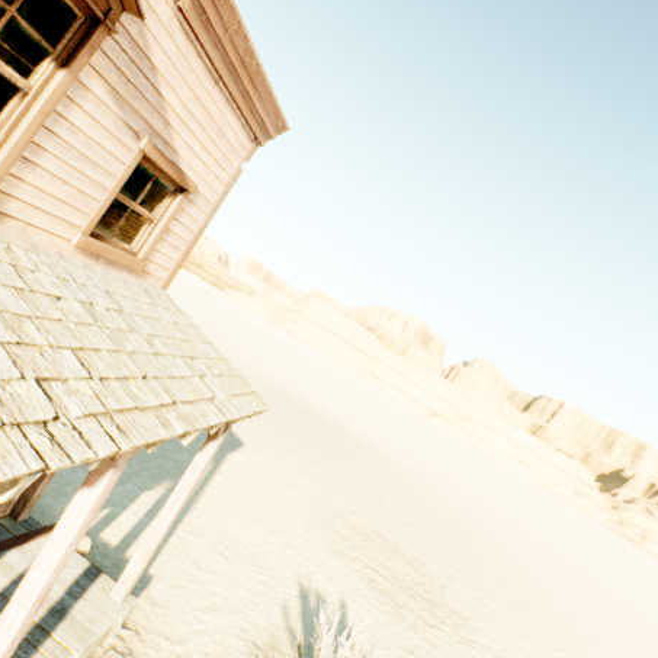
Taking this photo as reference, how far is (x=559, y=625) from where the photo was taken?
55.8ft

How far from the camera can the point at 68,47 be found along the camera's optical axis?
3.74 meters

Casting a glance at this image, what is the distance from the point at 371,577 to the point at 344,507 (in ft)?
13.0

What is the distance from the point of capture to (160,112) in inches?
194

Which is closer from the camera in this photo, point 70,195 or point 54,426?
point 54,426

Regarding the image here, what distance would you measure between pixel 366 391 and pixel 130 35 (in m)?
73.1

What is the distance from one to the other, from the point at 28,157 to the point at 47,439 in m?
2.62

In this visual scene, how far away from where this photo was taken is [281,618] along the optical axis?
8.67 m

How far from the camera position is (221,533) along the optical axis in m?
10.2

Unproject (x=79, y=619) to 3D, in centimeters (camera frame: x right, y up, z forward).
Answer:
(-281, -326, 581)

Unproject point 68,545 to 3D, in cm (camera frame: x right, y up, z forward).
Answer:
(-204, -169, 400)

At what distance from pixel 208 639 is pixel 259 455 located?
9.02 metres

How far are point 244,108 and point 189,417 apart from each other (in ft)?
13.6

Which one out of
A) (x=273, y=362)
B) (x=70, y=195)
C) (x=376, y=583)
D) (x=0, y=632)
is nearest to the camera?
(x=0, y=632)

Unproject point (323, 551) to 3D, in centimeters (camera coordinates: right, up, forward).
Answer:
(-9, -542, 1209)

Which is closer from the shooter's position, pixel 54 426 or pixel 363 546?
pixel 54 426

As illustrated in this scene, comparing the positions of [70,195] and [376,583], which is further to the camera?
[376,583]

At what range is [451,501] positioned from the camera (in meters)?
27.4

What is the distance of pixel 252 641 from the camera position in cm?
774

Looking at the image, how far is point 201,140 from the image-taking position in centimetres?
576

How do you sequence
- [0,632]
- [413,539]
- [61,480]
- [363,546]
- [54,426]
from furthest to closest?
1. [413,539]
2. [363,546]
3. [61,480]
4. [0,632]
5. [54,426]

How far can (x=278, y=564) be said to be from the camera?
10.3 m

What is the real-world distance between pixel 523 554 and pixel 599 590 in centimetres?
638
